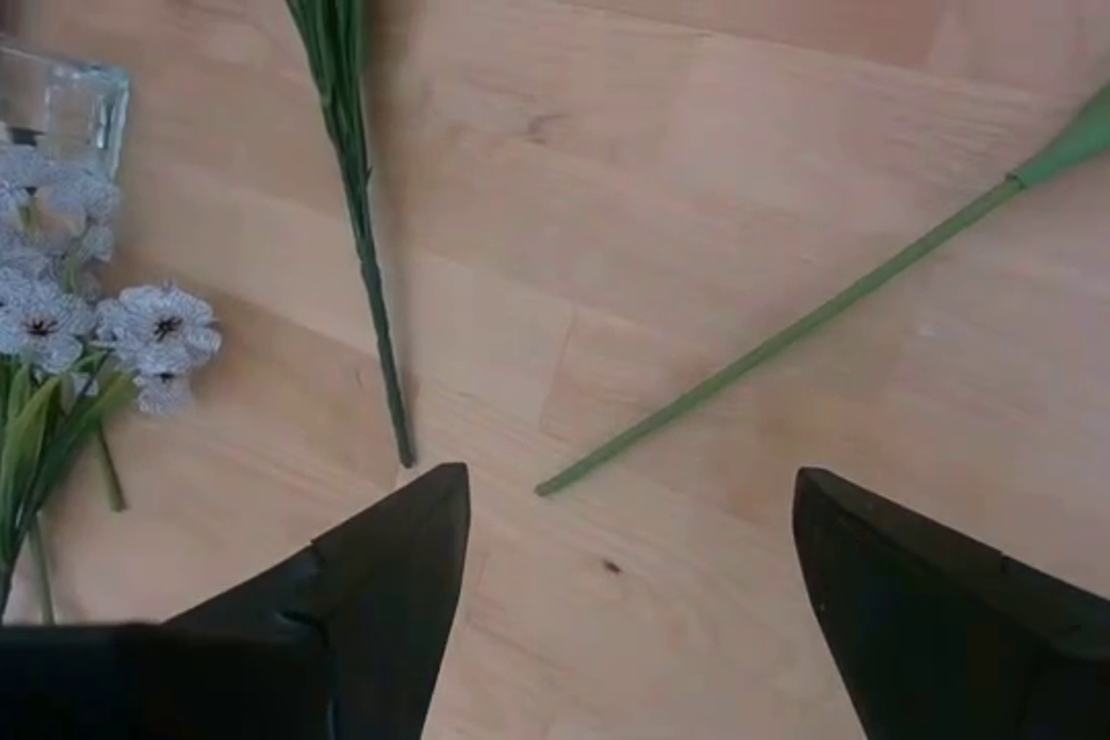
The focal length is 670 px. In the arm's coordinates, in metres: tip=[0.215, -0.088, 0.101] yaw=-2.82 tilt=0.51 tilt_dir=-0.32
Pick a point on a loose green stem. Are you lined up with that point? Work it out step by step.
Loose green stem: pixel (775, 346)
Where the gripper would land: (754, 414)
Gap right in the picture ≈ 0.007 m
Gap up in the picture ≈ 0.021 m
Picture right, in the arm's axes = (cos(yaw), sin(yaw)) = (cos(-2.82), sin(-2.82)) = (-0.949, -0.316)
Picture up, in the arm's axes = (-sin(yaw), cos(yaw)) = (0.316, -0.949)
Move = gap right * picture right + gap up * picture up = 0.007 * (-0.949, -0.316) + 0.021 * (0.316, -0.949) = (0.000, -0.022) m
New position = tip + move = (0.215, -0.088) + (0.000, -0.022) = (0.215, -0.110) m
Distance to move = sqrt(0.000^2 + (-0.022)^2) = 0.022 m
Lined up (within 0.02 m)? 0.022 >= 0.02, so no
